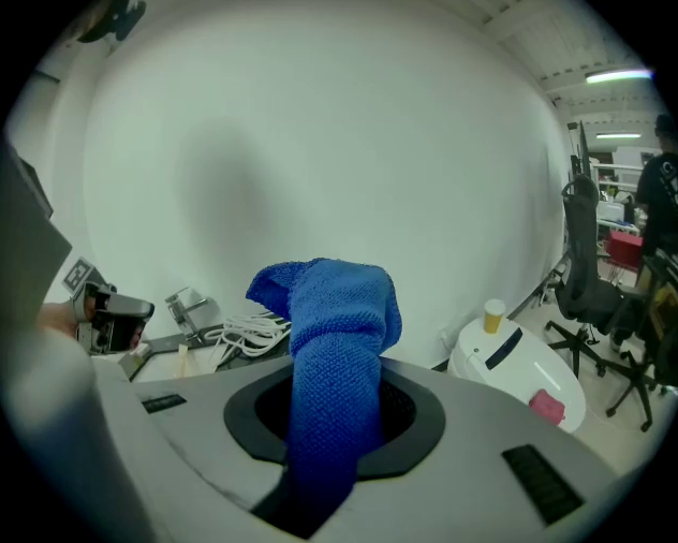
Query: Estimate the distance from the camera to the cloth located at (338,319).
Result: Estimated at 0.072 m.
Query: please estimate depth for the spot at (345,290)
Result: Approximately 0.084 m.
